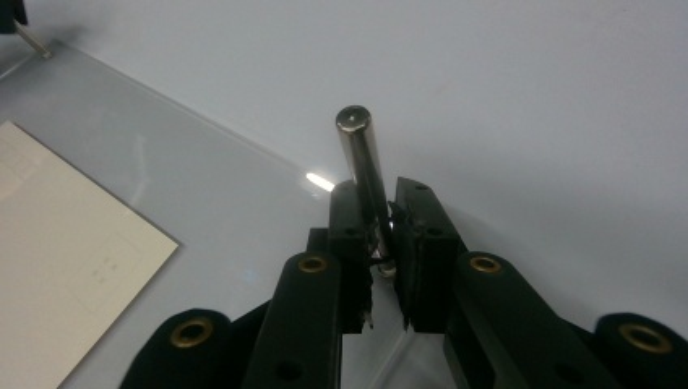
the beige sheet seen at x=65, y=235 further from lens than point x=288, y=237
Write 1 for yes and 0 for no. 1
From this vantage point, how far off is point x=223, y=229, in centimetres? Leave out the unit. 14.0
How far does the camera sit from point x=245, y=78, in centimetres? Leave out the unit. 19.2
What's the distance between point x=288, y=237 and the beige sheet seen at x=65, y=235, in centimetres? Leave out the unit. 10.8
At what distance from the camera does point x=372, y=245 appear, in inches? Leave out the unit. 3.5
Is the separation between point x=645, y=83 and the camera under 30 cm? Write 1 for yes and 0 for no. 1
